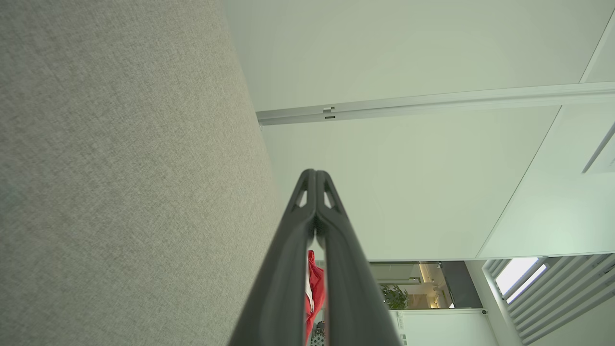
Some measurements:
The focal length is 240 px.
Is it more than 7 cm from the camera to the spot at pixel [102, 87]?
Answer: Yes.
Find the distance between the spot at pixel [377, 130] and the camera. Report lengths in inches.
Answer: 31.0 in.
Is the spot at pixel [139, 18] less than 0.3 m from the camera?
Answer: Yes.
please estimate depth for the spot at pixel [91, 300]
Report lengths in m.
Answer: 0.132 m.
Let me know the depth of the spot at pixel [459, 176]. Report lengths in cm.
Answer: 89.5 cm.
